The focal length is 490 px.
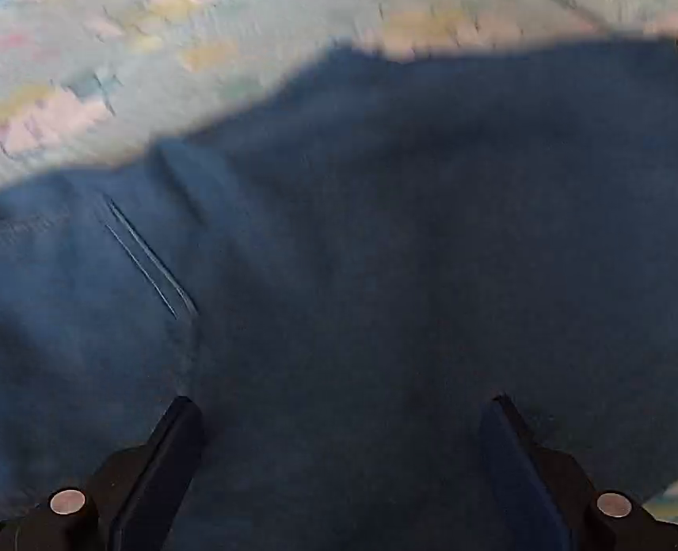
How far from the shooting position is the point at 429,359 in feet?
0.427

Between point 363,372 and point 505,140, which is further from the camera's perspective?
point 505,140

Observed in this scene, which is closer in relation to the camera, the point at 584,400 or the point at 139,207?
the point at 584,400

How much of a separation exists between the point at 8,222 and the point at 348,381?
0.134 metres

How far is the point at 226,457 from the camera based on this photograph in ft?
0.381

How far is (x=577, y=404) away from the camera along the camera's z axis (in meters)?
0.121

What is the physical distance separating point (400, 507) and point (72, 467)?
87 mm

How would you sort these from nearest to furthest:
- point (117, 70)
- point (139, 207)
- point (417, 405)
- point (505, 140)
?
point (417, 405)
point (139, 207)
point (505, 140)
point (117, 70)

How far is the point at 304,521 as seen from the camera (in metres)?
0.107

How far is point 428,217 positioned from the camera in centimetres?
15.7

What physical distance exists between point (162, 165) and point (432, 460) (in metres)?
0.134

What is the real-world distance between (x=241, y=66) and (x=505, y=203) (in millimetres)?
159

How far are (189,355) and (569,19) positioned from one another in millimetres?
320

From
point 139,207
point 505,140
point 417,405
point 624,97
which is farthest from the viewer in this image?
point 624,97

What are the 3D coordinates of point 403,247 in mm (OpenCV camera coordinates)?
(20, -9, 151)

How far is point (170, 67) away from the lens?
243mm

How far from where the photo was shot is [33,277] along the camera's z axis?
13.9 centimetres

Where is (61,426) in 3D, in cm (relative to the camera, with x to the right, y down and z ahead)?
(-7.8, 4.2, 11.6)

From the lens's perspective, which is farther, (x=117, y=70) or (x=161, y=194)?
(x=117, y=70)

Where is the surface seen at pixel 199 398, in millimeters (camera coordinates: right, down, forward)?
(-38, 33, 125)

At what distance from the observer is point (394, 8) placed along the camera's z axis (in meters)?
0.269

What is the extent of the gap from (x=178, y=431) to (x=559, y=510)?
7.7 cm

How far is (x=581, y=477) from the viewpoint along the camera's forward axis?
0.078 meters
